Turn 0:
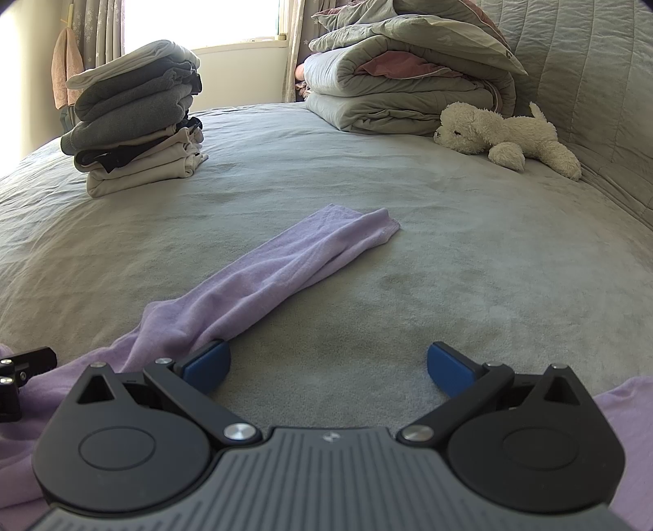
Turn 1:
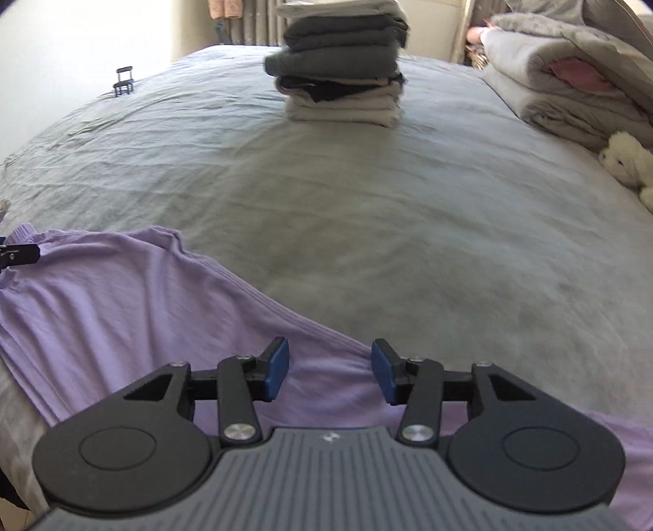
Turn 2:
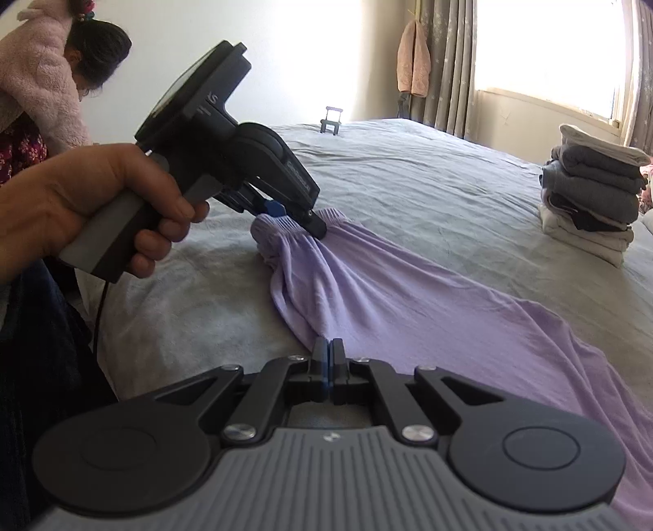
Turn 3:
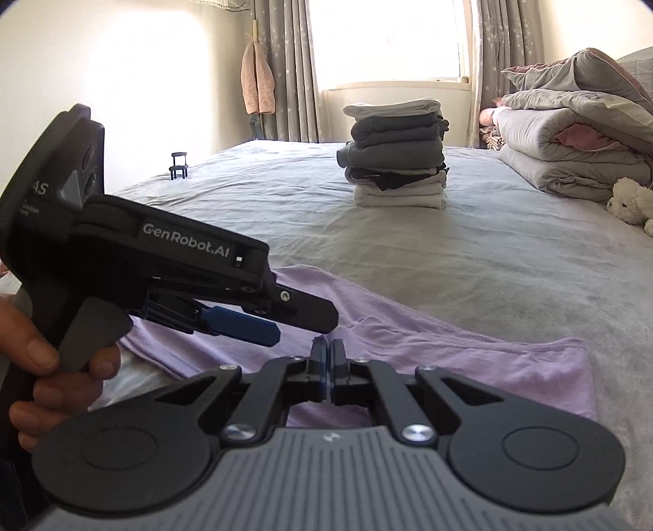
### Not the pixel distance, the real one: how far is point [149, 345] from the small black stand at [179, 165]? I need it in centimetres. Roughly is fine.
108 cm

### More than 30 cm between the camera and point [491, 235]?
Yep

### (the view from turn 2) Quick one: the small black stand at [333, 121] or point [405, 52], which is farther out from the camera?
Point [405, 52]

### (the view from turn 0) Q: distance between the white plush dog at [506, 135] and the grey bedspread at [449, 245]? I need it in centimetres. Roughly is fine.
42 cm

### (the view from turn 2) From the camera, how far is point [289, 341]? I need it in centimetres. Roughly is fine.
19 cm

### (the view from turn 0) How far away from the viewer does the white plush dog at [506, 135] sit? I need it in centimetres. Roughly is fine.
47 cm

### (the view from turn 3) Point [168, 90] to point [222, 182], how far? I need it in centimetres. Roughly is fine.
157 cm

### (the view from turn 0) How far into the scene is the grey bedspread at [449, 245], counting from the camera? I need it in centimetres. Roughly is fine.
24 cm

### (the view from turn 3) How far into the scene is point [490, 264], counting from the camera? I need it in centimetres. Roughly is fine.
33 cm

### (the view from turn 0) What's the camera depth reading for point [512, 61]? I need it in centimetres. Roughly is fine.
53 cm

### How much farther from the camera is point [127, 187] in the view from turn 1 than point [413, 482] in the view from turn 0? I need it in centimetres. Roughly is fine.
25 cm

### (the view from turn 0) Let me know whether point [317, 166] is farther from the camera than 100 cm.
Nope

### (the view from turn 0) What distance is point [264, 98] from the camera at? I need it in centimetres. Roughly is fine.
206 cm

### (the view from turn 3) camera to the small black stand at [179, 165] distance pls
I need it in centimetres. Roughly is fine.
107 cm

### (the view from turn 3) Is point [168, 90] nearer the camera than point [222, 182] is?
Nope

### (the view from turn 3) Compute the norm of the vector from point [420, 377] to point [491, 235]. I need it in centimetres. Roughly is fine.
40 cm

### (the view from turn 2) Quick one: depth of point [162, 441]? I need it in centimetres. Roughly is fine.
5 cm

